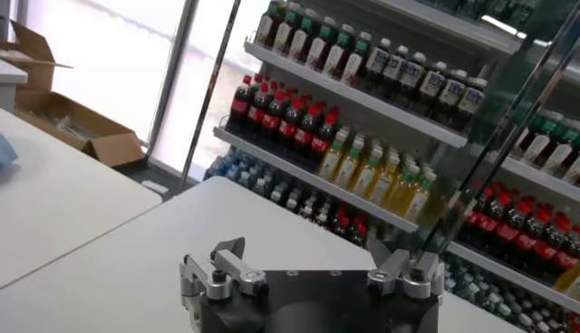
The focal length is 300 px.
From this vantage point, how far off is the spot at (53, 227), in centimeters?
38.3 centimeters

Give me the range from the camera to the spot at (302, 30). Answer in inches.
43.9 inches

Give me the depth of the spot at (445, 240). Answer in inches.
39.5 inches

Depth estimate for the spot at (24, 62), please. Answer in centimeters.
191.0 centimeters

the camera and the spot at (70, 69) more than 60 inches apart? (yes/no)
Yes

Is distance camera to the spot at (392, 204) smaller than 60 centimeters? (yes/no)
No

